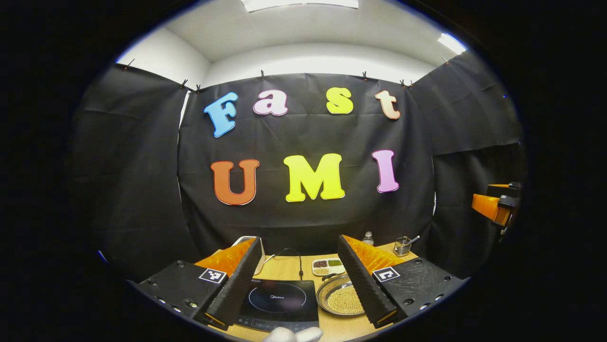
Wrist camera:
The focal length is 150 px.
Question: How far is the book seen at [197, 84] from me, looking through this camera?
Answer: The camera can't see the book from here.

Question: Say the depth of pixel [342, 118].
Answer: about 0.862 meters

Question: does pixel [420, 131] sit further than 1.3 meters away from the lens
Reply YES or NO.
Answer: NO

